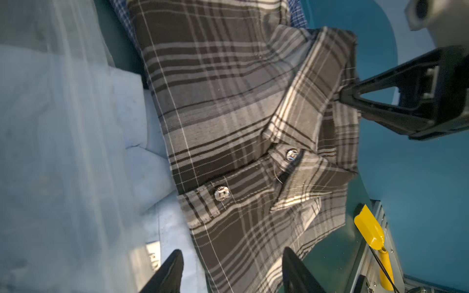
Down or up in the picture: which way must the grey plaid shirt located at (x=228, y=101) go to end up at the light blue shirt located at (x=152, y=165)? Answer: Down.
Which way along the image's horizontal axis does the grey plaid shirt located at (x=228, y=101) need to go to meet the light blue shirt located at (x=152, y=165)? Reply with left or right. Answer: Left.
